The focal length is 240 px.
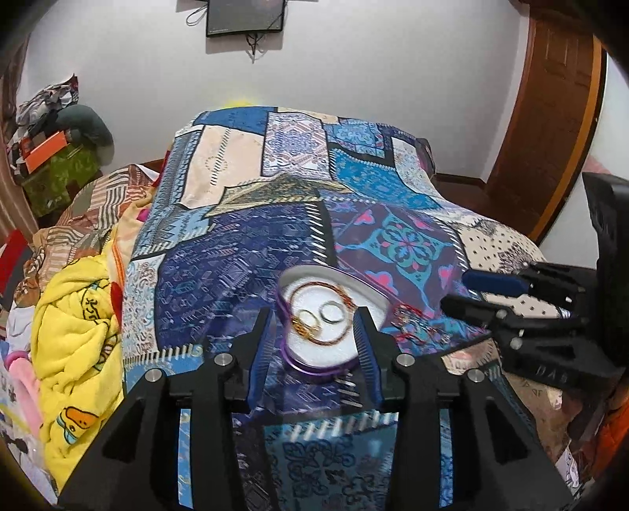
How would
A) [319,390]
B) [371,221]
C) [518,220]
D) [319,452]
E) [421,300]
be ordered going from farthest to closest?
[518,220] > [371,221] > [421,300] > [319,390] > [319,452]

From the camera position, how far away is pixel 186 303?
216mm

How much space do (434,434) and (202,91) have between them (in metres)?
1.515

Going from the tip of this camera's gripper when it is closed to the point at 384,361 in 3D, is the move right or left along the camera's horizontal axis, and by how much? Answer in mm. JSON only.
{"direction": "right", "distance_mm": 25}

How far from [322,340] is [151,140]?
1.577m

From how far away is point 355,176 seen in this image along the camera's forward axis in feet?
1.937

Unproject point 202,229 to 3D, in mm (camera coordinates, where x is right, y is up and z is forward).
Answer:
(-147, 31, 289)

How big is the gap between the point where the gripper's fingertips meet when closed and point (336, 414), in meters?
0.090

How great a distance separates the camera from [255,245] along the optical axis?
0.249m

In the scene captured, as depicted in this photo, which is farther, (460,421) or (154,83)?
(154,83)

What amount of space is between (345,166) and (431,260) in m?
0.397

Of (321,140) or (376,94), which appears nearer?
(321,140)

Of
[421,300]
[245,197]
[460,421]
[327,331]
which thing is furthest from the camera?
[245,197]

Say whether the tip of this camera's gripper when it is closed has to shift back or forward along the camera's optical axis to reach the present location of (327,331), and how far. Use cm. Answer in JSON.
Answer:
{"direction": "forward", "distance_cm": 5.8}

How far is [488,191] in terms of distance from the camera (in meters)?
1.775

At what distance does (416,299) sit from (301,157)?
18.20 inches

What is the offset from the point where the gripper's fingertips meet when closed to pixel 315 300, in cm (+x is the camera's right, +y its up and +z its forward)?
(0.0, -0.6, 7.5)

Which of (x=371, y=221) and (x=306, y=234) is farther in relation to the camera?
(x=371, y=221)

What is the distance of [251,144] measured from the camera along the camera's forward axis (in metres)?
0.562

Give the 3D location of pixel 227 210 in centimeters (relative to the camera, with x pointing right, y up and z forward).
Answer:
(-12.4, 6.1, 32.0)

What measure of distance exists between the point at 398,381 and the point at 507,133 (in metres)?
2.356

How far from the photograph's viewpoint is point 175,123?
43.32 inches

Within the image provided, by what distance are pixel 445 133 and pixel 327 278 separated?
185.6cm

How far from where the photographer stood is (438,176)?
177.0 centimetres

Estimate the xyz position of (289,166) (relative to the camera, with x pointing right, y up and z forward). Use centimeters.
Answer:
(-6.1, 20.3, 54.2)

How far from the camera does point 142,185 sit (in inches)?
27.13

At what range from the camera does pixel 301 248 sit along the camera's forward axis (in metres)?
0.266
